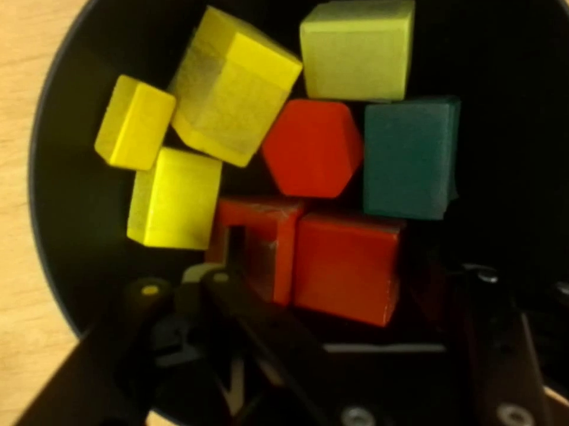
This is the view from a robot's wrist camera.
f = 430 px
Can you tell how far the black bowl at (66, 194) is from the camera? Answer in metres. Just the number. 0.132
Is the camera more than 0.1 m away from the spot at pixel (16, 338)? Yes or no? yes
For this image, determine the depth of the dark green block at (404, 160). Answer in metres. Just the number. 0.160
